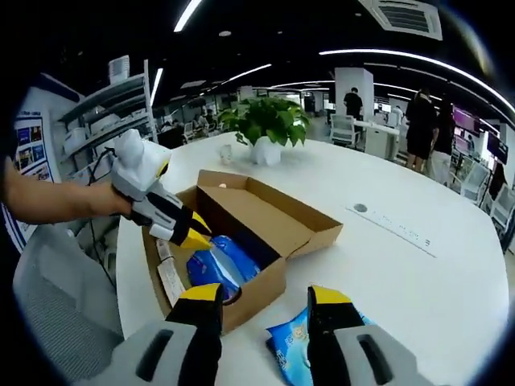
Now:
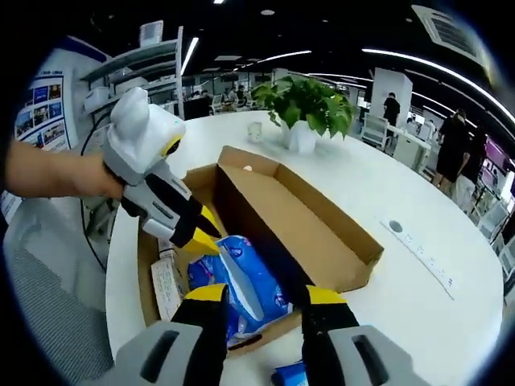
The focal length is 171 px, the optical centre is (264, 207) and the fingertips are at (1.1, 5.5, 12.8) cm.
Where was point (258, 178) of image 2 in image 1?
[232, 192]
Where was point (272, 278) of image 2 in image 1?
[251, 260]
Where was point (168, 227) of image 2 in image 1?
[168, 229]
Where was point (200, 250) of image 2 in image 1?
[194, 246]
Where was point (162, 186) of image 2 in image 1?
[160, 200]
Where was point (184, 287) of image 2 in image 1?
[185, 284]
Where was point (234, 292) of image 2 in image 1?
[223, 273]
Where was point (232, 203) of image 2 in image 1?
[214, 213]
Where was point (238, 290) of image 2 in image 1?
[225, 272]
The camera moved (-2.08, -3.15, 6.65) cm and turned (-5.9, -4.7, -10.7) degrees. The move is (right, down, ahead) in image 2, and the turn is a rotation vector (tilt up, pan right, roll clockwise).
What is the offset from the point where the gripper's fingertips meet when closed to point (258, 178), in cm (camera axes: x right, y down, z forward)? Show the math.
In image 1: (232, 192)
Lens distortion: small
With the camera's turn undone = (232, 192) rotated by (5.9, 4.7, 10.7) degrees = (251, 170)
Shift in y = 170 - 178 = -8 px, too small to triangulate
Estimated depth ≈ 34.5 cm
Right of the camera = (x - centre x) · depth / focal length = (258 - 264) · 34.5 / 171 = -1.2 cm
Down from the camera = (y - centre y) · depth / focal length = (178 - 207) · 34.5 / 171 = -5.9 cm
From the fingertips = (right, down, depth) - fingertips = (-1.2, -5.9, 34.5) - (1.1, 5.5, 12.8) = (-2.3, -11.4, 21.7) cm
Between the fingers? no
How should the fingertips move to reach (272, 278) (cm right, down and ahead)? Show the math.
In image 1: (251, 260)
Lens distortion: too large to triangulate
Estimated depth ≈ 18.4 cm
Right of the camera ≈ 0.9 cm
Down from the camera ≈ 8.3 cm
From the fingertips = (right, down, depth) - fingertips = (0.9, 8.3, 18.4) - (1.1, 5.5, 12.8) = (-0.2, 2.8, 5.6) cm
Between the fingers? no
